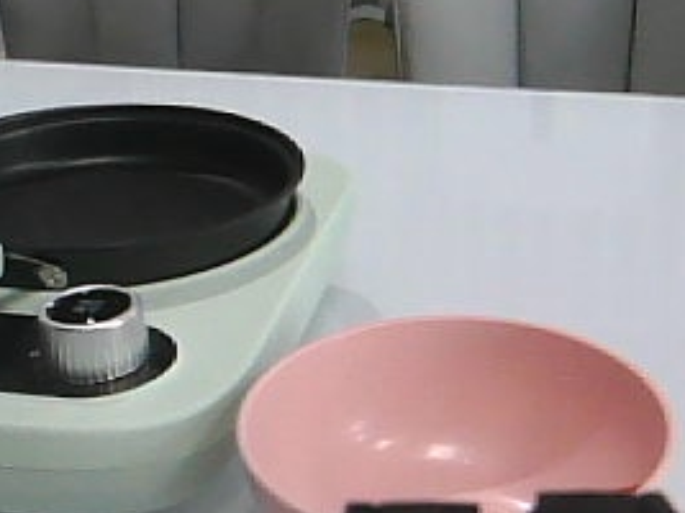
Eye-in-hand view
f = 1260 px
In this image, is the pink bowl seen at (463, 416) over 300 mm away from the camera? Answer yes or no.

Yes.

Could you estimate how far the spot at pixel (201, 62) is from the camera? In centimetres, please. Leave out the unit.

187.0

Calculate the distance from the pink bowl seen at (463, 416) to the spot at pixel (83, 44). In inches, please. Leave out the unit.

57.5

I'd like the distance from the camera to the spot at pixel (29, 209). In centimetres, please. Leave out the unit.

55.0

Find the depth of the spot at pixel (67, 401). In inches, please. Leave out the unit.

15.7

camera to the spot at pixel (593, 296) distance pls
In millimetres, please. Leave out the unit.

594

